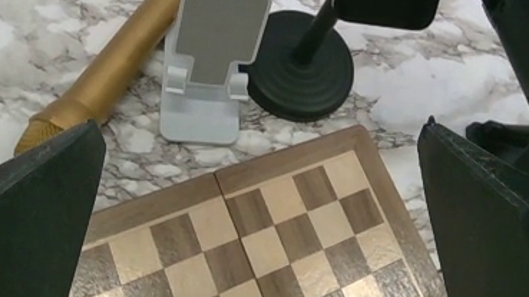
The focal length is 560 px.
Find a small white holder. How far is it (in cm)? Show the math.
Position in the image: (214, 36)
Edges: (165, 53), (240, 72)
Apparent size = sqrt((240 - 165)^2 + (72 - 53)^2) = 77 px
Physical size ≈ 6.1 cm
Depth = focal length * physical size / apparent size = 560 * 6.1 / 77 = 44.4 cm
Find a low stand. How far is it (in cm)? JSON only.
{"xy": [300, 75], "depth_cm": 51.0}
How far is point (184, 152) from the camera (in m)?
0.46
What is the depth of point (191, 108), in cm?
47.2
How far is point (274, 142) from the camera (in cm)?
49.0
